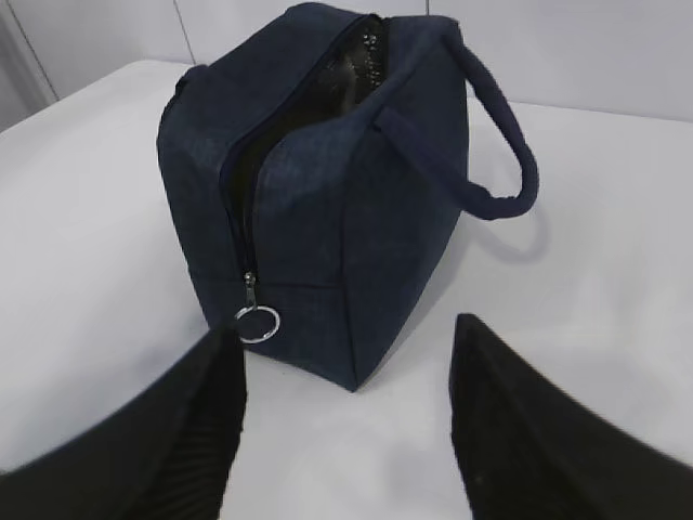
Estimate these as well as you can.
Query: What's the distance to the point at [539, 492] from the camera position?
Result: Approx. 71 mm.
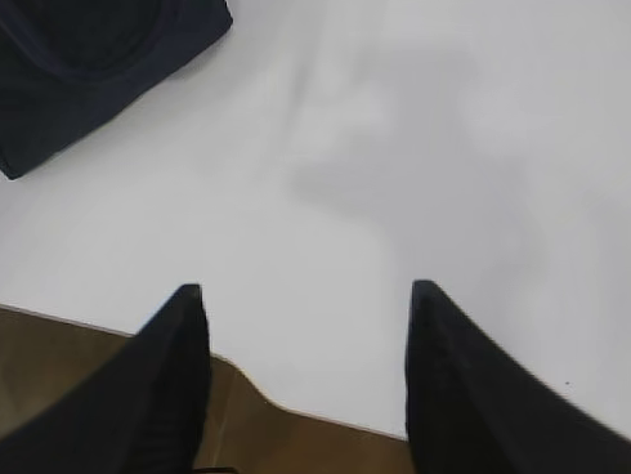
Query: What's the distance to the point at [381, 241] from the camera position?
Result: Approx. 482 mm.
